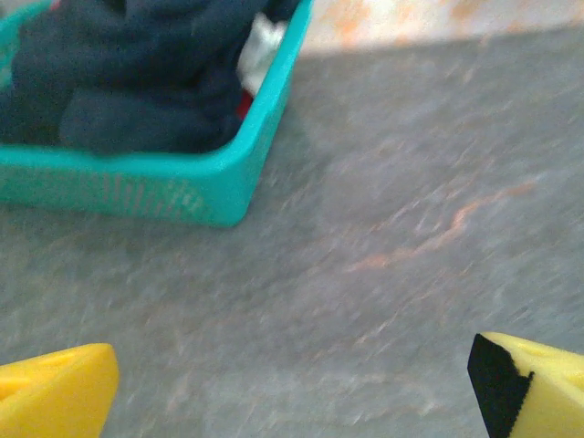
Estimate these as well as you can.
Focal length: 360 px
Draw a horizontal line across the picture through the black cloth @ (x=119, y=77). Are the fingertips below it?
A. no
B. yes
B
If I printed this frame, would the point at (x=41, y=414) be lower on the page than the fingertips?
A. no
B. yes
B
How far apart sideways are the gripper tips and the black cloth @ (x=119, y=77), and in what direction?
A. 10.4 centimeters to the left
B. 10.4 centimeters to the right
A
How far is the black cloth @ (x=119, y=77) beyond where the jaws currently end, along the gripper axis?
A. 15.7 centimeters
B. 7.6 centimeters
A
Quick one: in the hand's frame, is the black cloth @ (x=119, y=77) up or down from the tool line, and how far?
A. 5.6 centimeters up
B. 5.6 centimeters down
A
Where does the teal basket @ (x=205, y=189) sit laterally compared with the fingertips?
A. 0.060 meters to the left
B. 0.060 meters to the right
A
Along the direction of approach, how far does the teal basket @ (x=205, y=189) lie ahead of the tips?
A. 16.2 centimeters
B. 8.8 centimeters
A
